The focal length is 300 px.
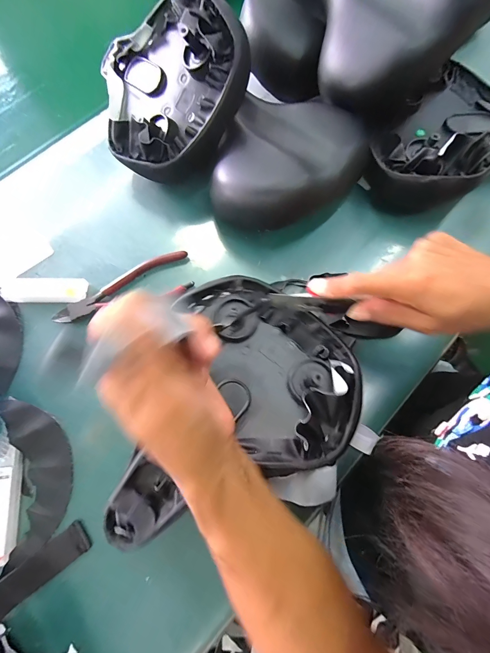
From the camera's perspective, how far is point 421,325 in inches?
9.00

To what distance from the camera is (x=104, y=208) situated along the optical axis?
0.37 m

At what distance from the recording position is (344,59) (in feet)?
1.14

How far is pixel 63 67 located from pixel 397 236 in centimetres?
98.7

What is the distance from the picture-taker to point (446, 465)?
173 mm

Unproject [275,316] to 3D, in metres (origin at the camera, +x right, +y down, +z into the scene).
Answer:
(0.030, -0.011, 0.297)

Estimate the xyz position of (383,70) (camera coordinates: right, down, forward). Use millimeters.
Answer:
(153, -284, 330)

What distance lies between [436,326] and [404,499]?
12.2cm

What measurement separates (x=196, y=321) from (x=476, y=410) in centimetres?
19.0

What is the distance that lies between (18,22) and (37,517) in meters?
1.05

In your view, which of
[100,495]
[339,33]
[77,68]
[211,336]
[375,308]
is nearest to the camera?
[211,336]

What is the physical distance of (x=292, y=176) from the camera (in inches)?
11.90

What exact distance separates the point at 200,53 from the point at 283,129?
11.2 cm

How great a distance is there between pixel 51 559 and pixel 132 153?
16.40 inches

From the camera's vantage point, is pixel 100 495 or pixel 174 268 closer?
pixel 100 495

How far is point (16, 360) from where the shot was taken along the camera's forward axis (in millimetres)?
321

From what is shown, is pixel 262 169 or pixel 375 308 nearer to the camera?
pixel 375 308

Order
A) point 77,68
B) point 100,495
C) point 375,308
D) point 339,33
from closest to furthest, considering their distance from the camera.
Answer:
point 375,308, point 100,495, point 339,33, point 77,68

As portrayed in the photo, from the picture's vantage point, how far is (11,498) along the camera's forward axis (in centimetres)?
27.7

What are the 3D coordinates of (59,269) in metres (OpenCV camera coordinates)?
(-0.219, -0.068, 0.353)

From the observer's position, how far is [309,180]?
30.4 centimetres

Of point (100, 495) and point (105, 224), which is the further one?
point (105, 224)

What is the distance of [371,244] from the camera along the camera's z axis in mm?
398
